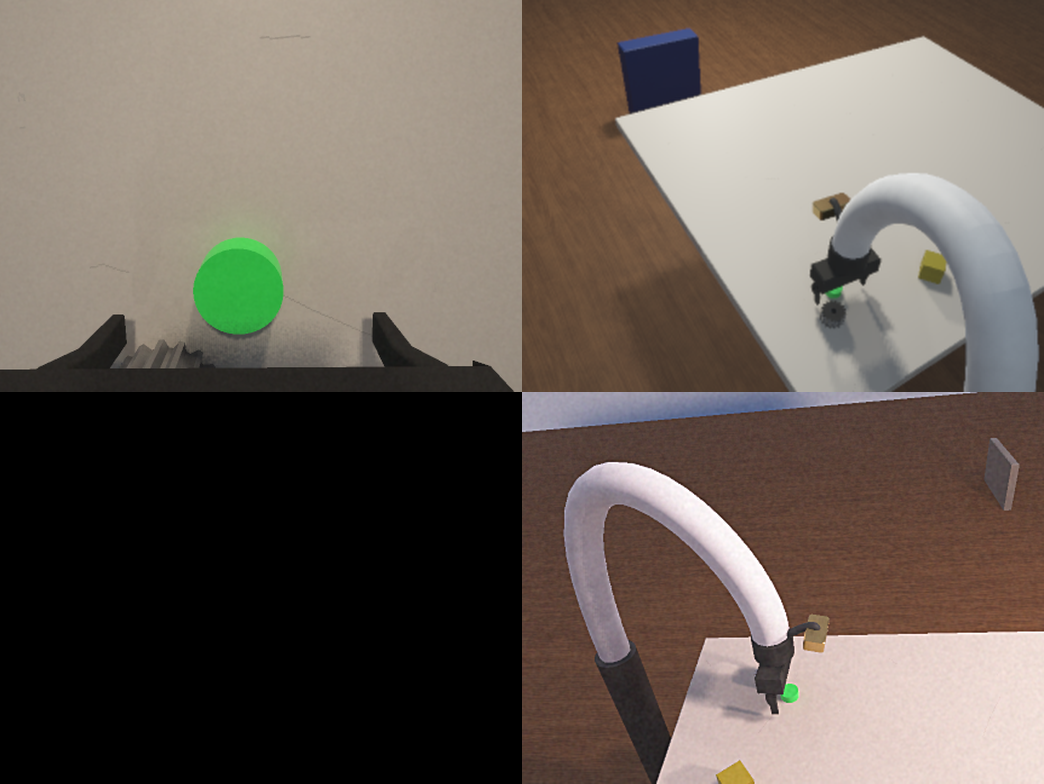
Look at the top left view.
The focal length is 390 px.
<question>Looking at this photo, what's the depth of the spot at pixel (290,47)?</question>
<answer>approximately 15.0 cm</answer>
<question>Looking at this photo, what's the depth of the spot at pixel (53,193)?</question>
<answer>approximately 16.0 cm</answer>
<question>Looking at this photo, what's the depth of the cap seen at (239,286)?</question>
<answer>approximately 15.0 cm</answer>
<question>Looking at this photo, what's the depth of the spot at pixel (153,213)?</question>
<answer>approximately 16.1 cm</answer>
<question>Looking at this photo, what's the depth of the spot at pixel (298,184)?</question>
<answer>approximately 15.9 cm</answer>
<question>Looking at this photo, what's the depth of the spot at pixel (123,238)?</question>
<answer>approximately 16.3 cm</answer>
